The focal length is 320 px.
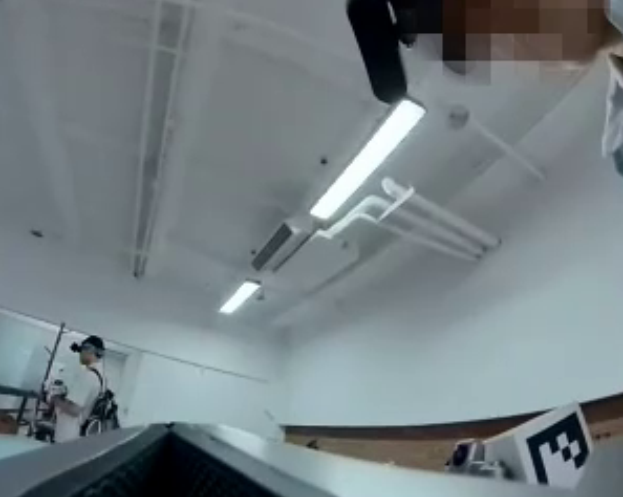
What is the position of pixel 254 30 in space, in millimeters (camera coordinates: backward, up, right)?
(-1976, 1493, -267)

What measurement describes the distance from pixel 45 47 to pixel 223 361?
482.1 cm

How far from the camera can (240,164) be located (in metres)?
2.964

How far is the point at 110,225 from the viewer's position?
3.704 meters

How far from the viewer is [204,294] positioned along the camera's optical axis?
517.3 centimetres

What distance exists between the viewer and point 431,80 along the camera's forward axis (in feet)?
7.074

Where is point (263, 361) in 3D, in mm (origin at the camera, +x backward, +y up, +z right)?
(-5247, -1919, -725)

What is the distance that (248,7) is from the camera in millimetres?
1832

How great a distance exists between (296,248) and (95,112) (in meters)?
2.288

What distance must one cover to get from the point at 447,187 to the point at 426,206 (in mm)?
624

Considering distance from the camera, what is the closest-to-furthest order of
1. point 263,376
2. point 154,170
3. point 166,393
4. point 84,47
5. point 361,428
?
point 84,47 < point 154,170 < point 361,428 < point 166,393 < point 263,376

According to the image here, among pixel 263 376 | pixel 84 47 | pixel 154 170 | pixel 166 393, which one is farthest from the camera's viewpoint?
pixel 263 376

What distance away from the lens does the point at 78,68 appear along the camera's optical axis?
6.354 feet

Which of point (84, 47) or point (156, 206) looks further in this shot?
point (156, 206)

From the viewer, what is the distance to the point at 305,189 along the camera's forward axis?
3255 mm

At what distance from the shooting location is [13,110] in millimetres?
2021

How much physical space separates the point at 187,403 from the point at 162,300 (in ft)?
5.648

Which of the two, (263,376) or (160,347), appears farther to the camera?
(263,376)

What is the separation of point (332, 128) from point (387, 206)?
0.774m

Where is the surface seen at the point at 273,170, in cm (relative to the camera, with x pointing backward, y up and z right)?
(-305.2, 74.1, -33.1)

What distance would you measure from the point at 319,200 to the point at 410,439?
8.118 ft

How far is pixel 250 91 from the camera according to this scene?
236.2cm
